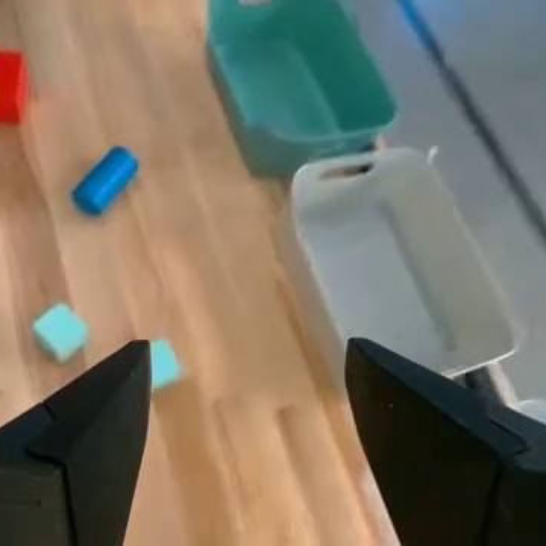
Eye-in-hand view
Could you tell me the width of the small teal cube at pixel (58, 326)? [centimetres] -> Something like 3.3 cm.
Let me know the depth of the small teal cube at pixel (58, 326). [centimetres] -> Roughly 36.4 cm from the viewpoint.
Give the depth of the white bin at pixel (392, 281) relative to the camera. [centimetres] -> 47.6 cm, roughly.
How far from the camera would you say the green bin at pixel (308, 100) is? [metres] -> Depth: 0.545 m.
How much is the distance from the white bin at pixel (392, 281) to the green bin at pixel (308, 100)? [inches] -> It comes to 8.7 in.
